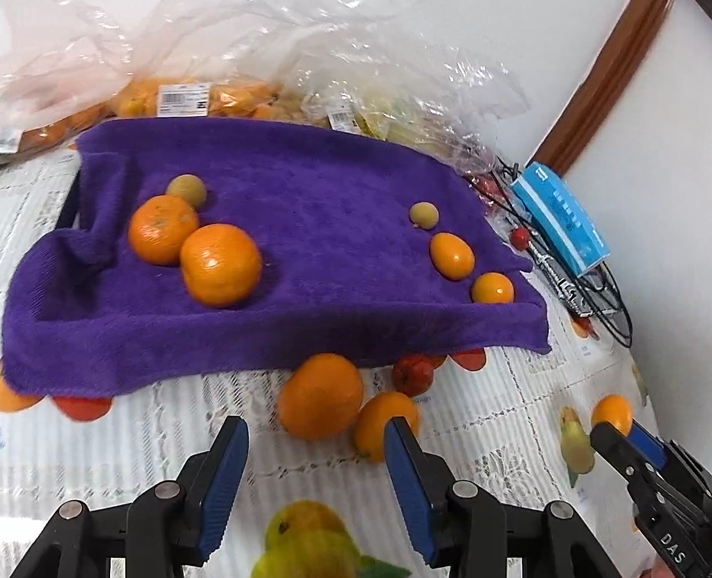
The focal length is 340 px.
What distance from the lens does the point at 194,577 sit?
0.09 m

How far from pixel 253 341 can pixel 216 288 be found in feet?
0.11

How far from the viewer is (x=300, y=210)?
252mm

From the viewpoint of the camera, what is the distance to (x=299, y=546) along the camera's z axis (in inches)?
4.61

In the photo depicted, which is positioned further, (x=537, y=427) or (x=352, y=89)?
(x=352, y=89)

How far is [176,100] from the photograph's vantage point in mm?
270

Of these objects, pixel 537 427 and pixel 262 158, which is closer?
pixel 537 427

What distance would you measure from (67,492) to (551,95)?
0.81 metres

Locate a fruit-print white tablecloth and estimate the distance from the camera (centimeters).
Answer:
(156,452), 12.0 centimeters

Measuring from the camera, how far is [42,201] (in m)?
0.17

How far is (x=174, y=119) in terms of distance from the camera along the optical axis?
228 mm

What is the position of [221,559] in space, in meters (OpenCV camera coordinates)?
(-0.054, 0.112, 0.101)

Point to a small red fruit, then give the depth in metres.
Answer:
[412,374], 0.180 metres

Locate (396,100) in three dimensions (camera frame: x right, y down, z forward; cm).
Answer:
(4.5, -19.3, 30.6)

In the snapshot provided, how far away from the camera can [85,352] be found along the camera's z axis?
108 mm

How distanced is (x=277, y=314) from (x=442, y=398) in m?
0.12

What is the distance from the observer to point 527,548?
0.189 ft

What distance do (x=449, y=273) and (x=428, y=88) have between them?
189 mm

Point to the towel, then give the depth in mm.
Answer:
(300, 220), 246 mm

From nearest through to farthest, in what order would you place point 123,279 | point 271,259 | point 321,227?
point 123,279 → point 271,259 → point 321,227
